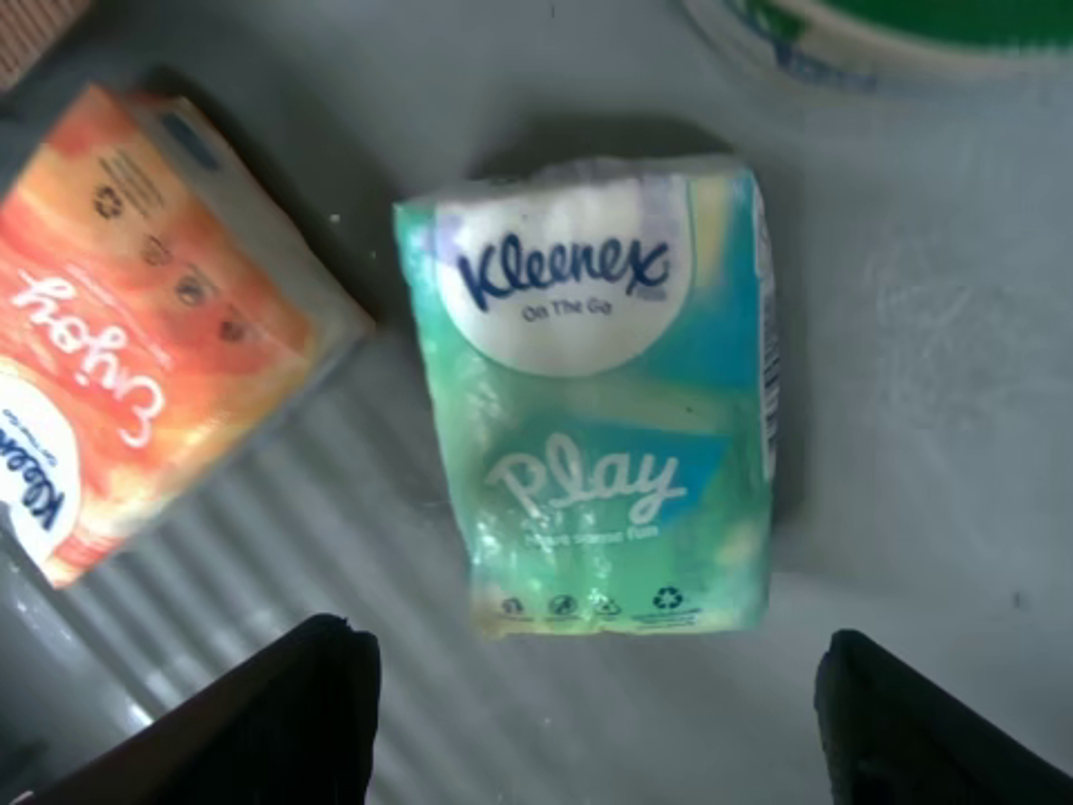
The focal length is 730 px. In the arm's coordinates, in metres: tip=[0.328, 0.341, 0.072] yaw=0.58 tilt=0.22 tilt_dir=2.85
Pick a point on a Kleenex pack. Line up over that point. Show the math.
Kleenex pack: pixel (586, 269)
Spot straight below the gripper: (606, 578)
Gap right in the image: about -0.004 m
Gap up in the image: about 0.049 m
Image right, in the arm's axes = (cos(yaw), sin(yaw)) = (cos(0.58), sin(0.58)) = (0.836, 0.548)
Image up, in the arm's axes = (-sin(yaw), cos(yaw)) = (-0.548, 0.836)
Move = gap right * image right + gap up * image up = -0.004 * (0.836, 0.548) + 0.049 * (-0.548, 0.836) = (-0.030, 0.039) m
Goal = tip + move = (0.328, 0.341) + (-0.030, 0.039) = (0.298, 0.380) m
Distance to move = sqrt((-0.030)^2 + 0.039^2) = 0.049 m
Lined up before moving (within 0.02 m)? 0.049 >= 0.02, so no
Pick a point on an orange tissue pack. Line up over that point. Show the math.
Orange tissue pack: pixel (139, 314)
Spot straight below the gripper: (606, 578)
Gap right in the image: about -0.075 m
Gap up in the image: about 0.040 m
Image right, in the arm's axes = (cos(yaw), sin(yaw)) = (cos(0.58), sin(0.58)) = (0.836, 0.548)
Image up, in the arm's axes = (-sin(yaw), cos(yaw)) = (-0.548, 0.836)
Move = gap right * image right + gap up * image up = -0.075 * (0.836, 0.548) + 0.040 * (-0.548, 0.836) = (-0.085, -0.008) m
Goal = tip + move = (0.328, 0.341) + (-0.085, -0.008) = (0.243, 0.333) m
Distance to move = sqrt((-0.085)^2 + (-0.008)^2) = 0.085 m
Lined up before moving (within 0.02 m)? 0.085 >= 0.02, so no
